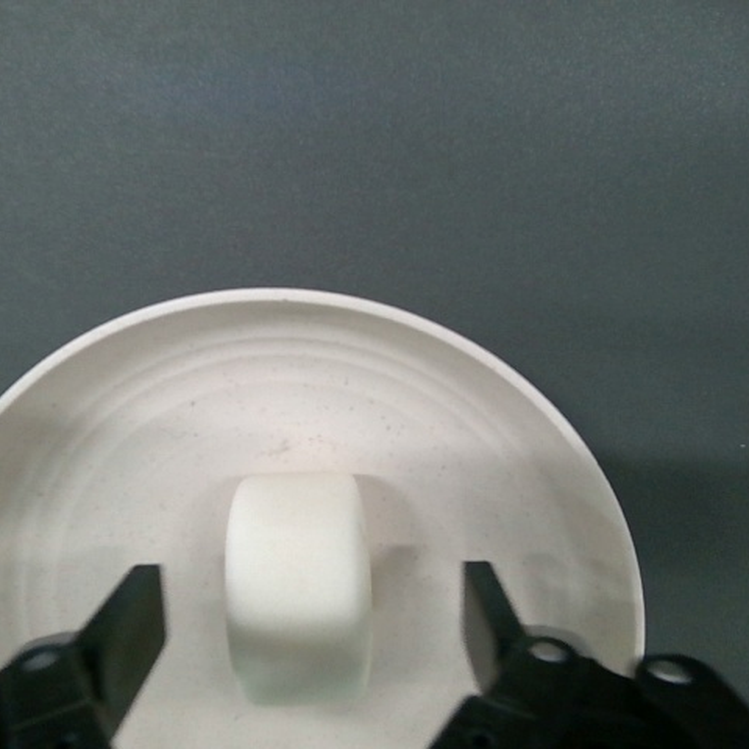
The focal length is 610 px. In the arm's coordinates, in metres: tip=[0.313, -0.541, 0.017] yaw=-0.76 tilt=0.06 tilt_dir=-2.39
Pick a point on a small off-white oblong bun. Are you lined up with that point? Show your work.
Small off-white oblong bun: pixel (298, 585)
Spot straight below the gripper: (314, 609)
Error right in the image ≈ -0.002 m
Error up in the image ≈ 0.016 m
Image right, in the arm's axes = (cos(yaw), sin(yaw)) = (cos(-0.76), sin(-0.76)) = (0.725, -0.689)
Image up, in the arm's axes = (-sin(yaw), cos(yaw)) = (0.689, 0.725)
Move = error right × image right + error up × image up = -0.002 × (0.725, -0.689) + 0.016 × (0.689, 0.725) = (0.010, 0.013) m
New position = tip + move = (0.313, -0.541) + (0.010, 0.013) = (0.323, -0.528) m
Length of the move = √(0.010² + 0.013²) = 0.016 m
Lined up (within 0.02 m)? 0.016 < 0.02, so yes
